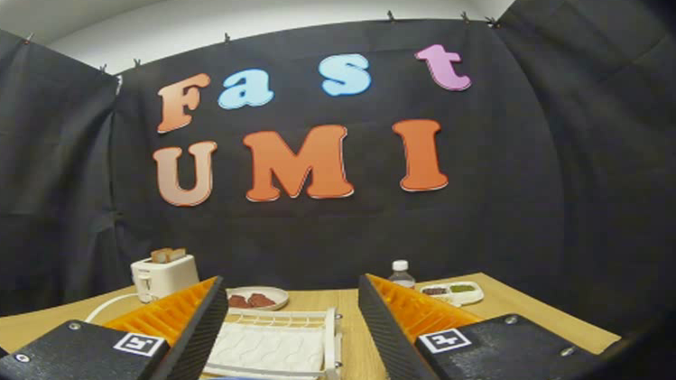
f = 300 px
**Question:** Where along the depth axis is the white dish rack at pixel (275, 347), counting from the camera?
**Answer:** About 47.9 centimetres.

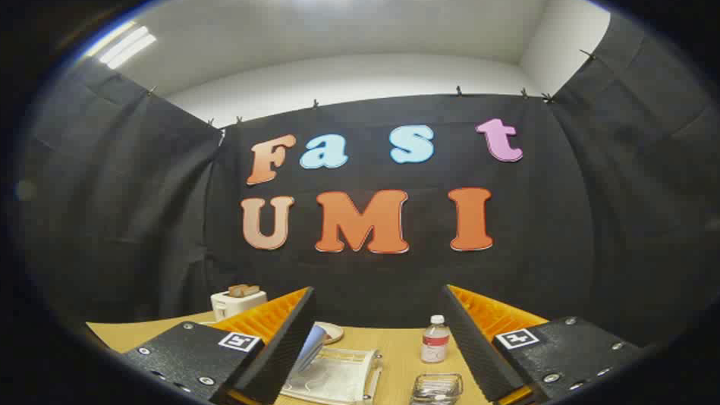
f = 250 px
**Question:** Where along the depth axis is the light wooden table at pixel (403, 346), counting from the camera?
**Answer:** About 63.3 centimetres.

